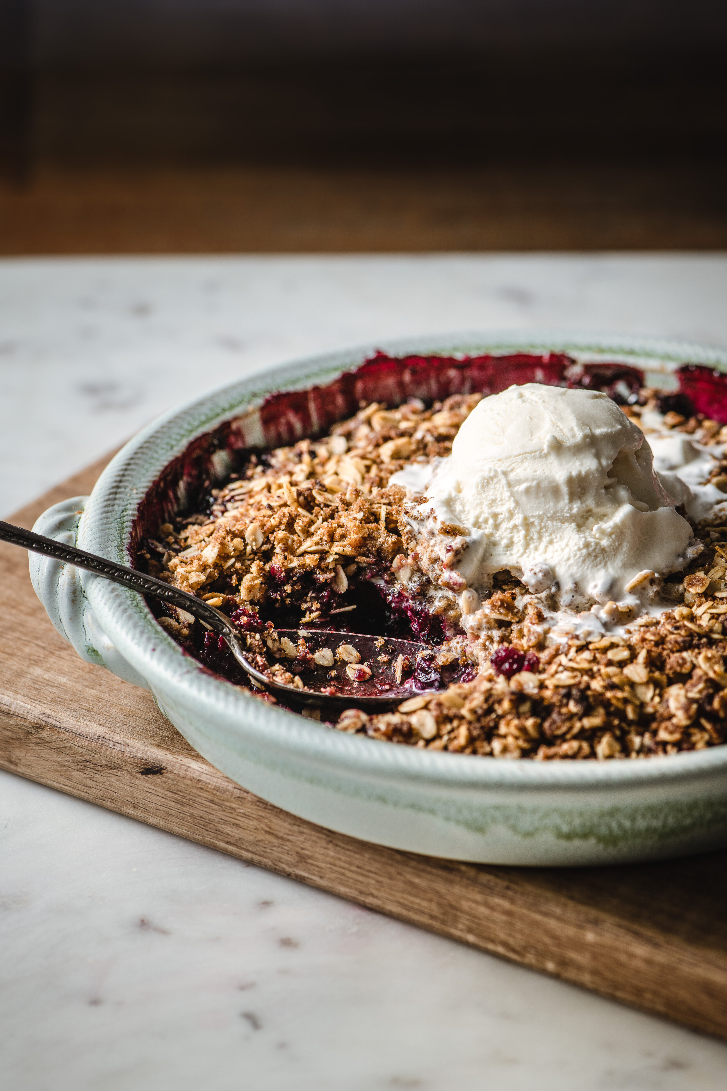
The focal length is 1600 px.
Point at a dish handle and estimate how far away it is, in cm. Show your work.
Pixel: (72, 593)
Edge pixels: (44, 512), (133, 684)
Span in pixels = sqrt((133 - 44)^2 + (684 - 512)^2) = 194 px
Physical span ≈ 5.2 cm
Depth = focal length * physical span / span in pixels = 1600 * 5.2 / 194 = 42.9 cm
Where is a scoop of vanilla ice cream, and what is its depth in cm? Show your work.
Pixel: (557, 494)
Edge pixels: (454, 442), (686, 558)
Span in pixels = sqrt((686 - 454)^2 + (558 - 442)^2) = 259 px
Physical span ≈ 7.2 cm
Depth = focal length * physical span / span in pixels = 1600 * 7.2 / 259 = 44.5 cm
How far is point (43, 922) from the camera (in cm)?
40.7
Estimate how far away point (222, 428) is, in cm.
51.3
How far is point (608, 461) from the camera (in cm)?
44.7
